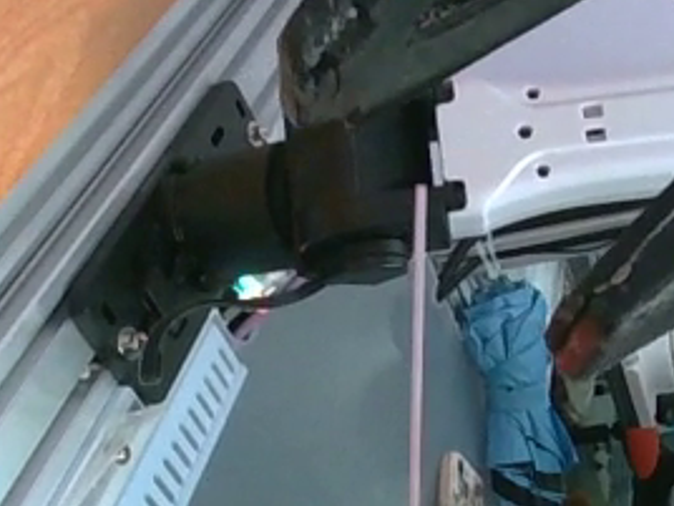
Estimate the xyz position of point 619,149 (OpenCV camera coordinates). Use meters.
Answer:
(0.122, -0.044, 0.422)

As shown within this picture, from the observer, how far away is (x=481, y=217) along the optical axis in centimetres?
42.9

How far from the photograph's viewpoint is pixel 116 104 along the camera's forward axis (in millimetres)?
493

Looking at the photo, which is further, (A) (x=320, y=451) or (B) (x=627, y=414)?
(B) (x=627, y=414)

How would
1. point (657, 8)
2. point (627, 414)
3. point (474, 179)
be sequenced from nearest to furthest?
point (474, 179), point (657, 8), point (627, 414)

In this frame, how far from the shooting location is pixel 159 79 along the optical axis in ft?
1.743

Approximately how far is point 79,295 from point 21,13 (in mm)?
124

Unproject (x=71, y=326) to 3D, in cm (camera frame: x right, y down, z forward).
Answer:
(-11.3, 3.2, 42.8)

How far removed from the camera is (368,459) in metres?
0.662

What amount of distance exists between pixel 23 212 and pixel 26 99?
0.051m

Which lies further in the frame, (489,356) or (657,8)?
(489,356)

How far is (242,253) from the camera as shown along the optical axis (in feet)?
1.554

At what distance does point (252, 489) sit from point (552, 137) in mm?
250

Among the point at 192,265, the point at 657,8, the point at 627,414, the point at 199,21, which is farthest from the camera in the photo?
the point at 627,414

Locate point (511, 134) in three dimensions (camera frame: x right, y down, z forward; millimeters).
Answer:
(76, -51, 428)

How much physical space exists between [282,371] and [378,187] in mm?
191

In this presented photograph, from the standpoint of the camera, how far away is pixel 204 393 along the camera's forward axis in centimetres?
50.2

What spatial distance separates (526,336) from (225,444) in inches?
15.84

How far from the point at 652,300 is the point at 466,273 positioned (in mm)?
756

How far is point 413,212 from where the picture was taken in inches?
16.51

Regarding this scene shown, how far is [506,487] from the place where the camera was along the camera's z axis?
0.842m

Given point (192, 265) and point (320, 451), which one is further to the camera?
point (320, 451)

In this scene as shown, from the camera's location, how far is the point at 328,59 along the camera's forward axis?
0.098m
